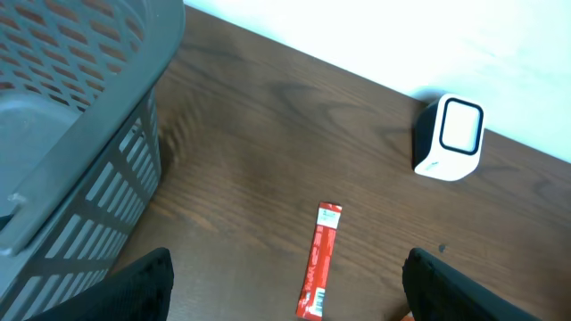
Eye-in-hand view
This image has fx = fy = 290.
Where does the basket @ 87,49 sit relative to the end effector, in its frame, along all three axes? No need to be exact.
Answer:
17 cm to the left / 5 cm up / 19 cm forward
Along the gripper's axis, how far is the white barcode scanner @ 449,126 ahead of the jaws? No need to be exact.
Answer:
Roughly 36 cm
Where is the white barcode scanner @ 449,126 left-right relative to the gripper fingers, and how far? No need to be exact.
Answer:
25 cm to the right
